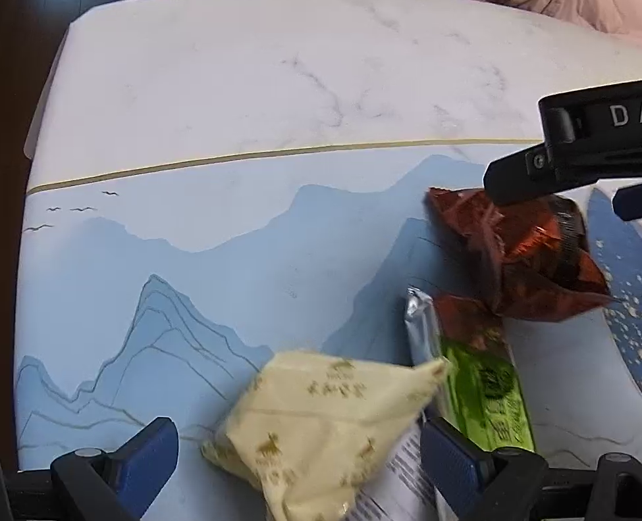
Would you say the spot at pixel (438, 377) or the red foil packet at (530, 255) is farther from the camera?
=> red foil packet at (530, 255)
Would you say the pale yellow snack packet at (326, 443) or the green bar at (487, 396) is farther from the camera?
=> green bar
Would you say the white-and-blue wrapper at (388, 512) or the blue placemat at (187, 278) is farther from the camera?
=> blue placemat
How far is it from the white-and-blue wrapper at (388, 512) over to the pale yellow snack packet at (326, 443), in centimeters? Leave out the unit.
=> 5.0
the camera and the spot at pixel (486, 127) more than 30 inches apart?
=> no
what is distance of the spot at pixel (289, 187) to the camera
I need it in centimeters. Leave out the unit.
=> 25.2
